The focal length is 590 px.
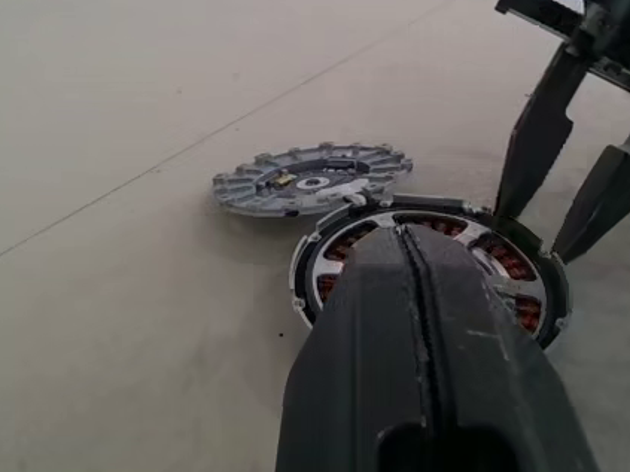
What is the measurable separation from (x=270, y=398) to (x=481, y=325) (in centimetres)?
13.5

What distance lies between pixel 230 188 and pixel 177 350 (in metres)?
0.087

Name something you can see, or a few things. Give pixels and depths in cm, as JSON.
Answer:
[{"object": "grey ribbed lid", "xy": [307, 182], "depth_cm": 27.2}]

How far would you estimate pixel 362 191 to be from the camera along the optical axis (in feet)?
0.844

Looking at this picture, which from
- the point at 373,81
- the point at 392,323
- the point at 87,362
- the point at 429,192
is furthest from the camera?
the point at 373,81

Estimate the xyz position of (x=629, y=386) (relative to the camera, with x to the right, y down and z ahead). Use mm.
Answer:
(103, 50, 188)

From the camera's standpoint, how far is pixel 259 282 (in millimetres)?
235

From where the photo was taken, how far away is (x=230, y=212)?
0.891 feet

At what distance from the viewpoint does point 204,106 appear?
1.194 feet

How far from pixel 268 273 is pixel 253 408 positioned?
6.4cm

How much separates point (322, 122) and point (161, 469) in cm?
22.2

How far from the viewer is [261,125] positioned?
13.49 inches

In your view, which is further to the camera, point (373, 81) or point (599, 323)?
point (373, 81)

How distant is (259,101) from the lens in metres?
0.369

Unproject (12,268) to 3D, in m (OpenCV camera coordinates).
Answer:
(-0.123, 0.013, 0.246)

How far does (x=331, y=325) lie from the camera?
2.88 inches

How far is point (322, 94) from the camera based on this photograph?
1.236 ft

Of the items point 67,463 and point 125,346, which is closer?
point 67,463
